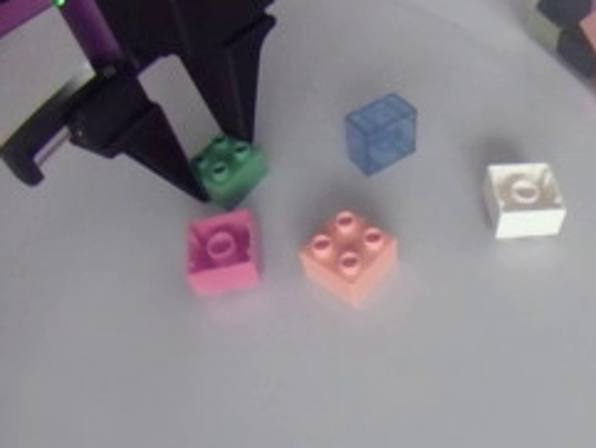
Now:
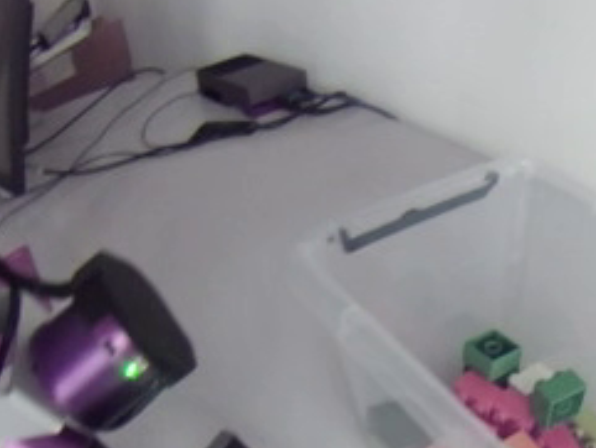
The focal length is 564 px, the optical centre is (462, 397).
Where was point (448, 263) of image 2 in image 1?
out of view
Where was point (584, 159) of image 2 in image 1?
out of view
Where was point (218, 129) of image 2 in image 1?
out of view
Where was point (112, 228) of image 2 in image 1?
out of view
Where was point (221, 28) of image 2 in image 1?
out of view
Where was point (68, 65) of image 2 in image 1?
out of view
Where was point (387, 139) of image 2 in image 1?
out of view
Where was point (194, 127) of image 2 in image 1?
out of view
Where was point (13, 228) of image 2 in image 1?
out of view
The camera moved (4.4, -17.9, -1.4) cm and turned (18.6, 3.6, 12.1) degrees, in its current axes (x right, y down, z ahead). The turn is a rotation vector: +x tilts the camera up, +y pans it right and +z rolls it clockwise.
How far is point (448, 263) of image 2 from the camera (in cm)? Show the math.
Same point in image 1: out of view, so can't triangulate
Depth: about 37.0 cm
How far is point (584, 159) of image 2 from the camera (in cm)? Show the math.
Same point in image 1: out of view, so can't triangulate
Depth: about 62.3 cm
